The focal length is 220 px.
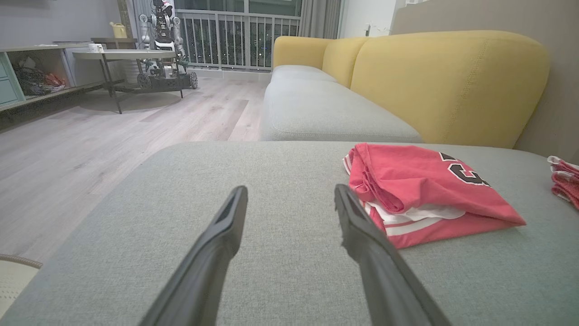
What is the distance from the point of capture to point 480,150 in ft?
1.818

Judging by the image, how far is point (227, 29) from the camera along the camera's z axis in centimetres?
350.5

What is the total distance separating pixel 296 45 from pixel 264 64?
50.87 inches

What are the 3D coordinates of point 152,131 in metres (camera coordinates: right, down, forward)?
(-0.944, -0.165, 1.522)

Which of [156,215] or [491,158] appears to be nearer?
[156,215]

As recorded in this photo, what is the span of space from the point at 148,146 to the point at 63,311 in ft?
4.290

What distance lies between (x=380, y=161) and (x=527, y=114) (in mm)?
731

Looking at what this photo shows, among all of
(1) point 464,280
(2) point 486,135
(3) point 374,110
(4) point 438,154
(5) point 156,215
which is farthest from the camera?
(3) point 374,110

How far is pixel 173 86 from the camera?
2.504 metres

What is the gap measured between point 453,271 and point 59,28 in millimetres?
3220

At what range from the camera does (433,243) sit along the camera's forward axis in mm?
268

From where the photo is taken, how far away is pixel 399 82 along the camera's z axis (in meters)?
1.006

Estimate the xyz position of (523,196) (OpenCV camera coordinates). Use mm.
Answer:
(403, 71, 357)

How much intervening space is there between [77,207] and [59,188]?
0.208 metres

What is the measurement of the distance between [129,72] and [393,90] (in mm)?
3093

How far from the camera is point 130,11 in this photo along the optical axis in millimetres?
2666

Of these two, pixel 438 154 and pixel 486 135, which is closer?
pixel 438 154

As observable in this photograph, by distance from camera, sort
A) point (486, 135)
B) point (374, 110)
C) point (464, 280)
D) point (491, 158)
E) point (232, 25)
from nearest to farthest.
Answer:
point (464, 280)
point (491, 158)
point (486, 135)
point (374, 110)
point (232, 25)

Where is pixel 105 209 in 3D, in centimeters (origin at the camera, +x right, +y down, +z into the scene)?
(-27.1, 8.1, 31.9)

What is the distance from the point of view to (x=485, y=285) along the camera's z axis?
0.228m

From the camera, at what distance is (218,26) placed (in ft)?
11.384

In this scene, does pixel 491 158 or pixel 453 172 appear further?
pixel 491 158

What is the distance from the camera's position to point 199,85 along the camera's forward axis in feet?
9.925
